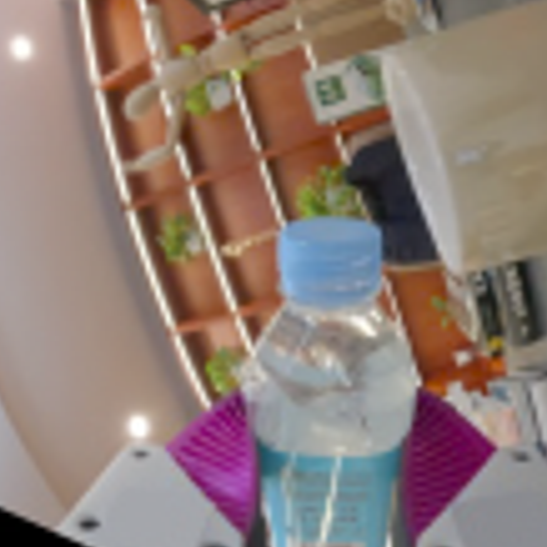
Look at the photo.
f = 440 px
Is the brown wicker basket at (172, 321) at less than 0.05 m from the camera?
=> This image doesn't seem to have a brown wicker basket in it.
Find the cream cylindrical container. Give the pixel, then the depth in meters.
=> (544, 117), 0.09 m
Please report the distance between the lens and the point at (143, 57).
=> 2.50 m
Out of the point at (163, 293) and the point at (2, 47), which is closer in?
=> The point at (2, 47)
